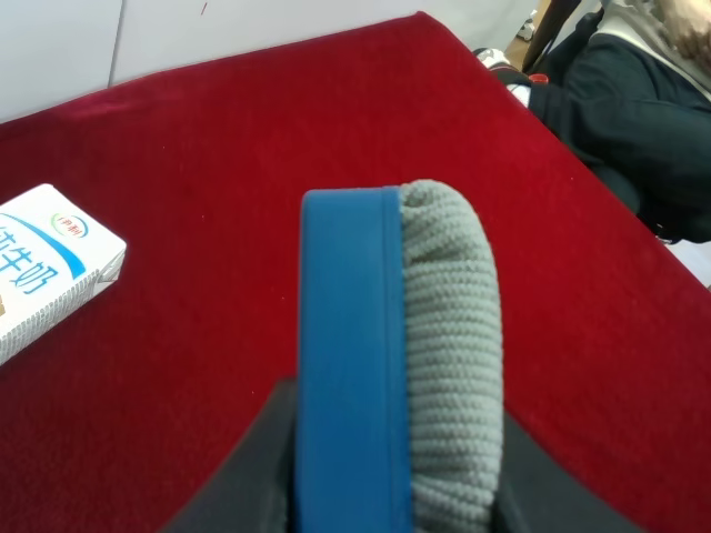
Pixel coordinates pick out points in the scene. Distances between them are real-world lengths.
Q: Calculate the distance from point [663, 32] to point [636, 66].
A: 0.098 m
Q: what's the real distance point [561, 439] to point [42, 461]
A: 0.362 m
Q: Depth estimate for point [42, 461], please.
A: 0.359 m
Q: How far is point [191, 414] from me, looking through this camera?
A: 0.408 m
Q: Under 0.3 m from the camera, point [174, 315]? Return a boolean.
A: false
Q: How far away from the viewer does point [636, 66] sit?
A: 1.061 m
Q: If you measured straight from point [191, 414] to point [666, 99] with a ruler, what would you get?
A: 0.920 m
